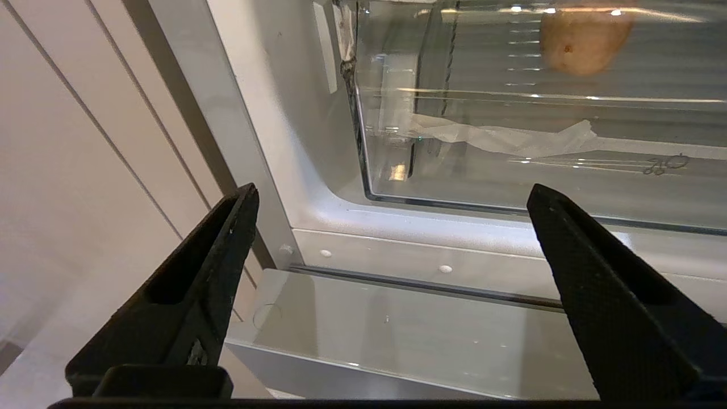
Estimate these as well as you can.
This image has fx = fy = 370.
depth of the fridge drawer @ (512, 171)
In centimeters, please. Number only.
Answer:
23.7
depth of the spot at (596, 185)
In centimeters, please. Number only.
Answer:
22.5
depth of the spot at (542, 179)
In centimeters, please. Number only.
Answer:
23.2
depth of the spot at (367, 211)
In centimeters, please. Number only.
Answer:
23.9
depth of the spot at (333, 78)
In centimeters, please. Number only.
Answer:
20.1
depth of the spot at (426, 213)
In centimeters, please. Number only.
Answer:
23.4
